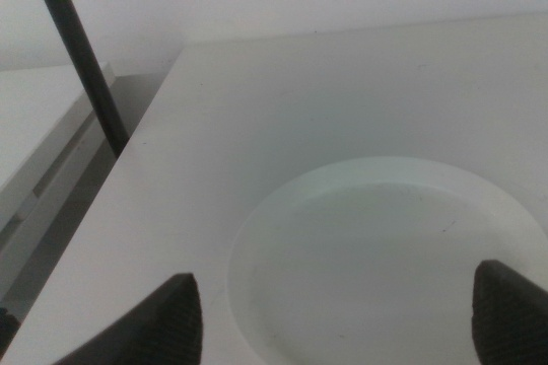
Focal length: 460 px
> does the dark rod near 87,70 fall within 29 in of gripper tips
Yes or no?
Yes.
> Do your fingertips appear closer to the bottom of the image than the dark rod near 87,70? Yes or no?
Yes.
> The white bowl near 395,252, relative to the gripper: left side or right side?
Right.
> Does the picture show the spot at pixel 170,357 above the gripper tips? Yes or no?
No.
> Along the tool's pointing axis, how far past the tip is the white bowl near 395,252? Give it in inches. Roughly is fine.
Approx. 6 in.
